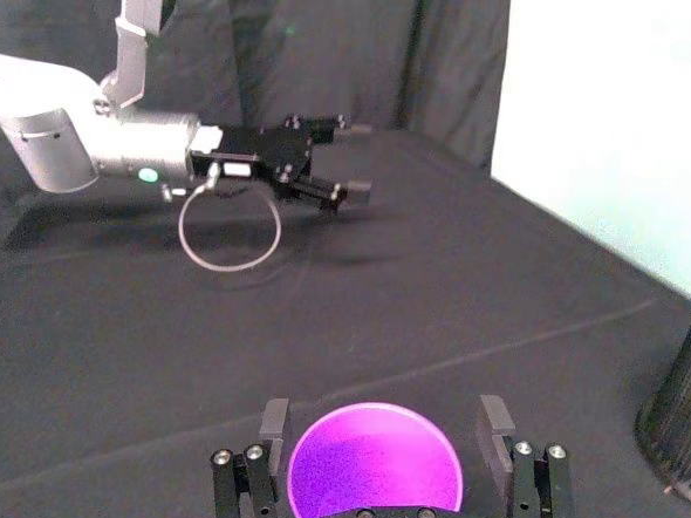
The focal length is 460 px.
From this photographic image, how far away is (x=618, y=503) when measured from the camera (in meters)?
0.240

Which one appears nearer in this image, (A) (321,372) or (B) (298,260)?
(A) (321,372)

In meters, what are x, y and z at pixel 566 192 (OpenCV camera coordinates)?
(0.443, -0.133, 0.918)

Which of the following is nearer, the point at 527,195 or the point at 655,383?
the point at 655,383

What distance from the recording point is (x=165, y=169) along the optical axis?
0.380 metres

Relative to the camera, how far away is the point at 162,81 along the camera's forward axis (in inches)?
28.49

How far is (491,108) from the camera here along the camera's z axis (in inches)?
33.96

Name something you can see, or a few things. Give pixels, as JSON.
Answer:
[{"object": "purple cup", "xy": [375, 464]}, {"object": "thin ring", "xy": [228, 232]}]

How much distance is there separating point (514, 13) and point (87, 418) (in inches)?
41.86

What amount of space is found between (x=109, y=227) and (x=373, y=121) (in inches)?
20.23

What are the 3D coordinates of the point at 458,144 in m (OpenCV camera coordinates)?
(0.221, -0.223, 0.899)

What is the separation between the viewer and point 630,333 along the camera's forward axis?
35.8 centimetres

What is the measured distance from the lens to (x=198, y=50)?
2.356 ft

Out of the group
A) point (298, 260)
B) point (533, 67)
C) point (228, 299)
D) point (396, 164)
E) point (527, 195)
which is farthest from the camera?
point (527, 195)

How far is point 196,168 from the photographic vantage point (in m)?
0.386

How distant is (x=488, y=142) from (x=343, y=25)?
0.344m

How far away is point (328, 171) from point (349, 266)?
0.878 feet

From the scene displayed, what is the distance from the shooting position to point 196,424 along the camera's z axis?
28.7 cm
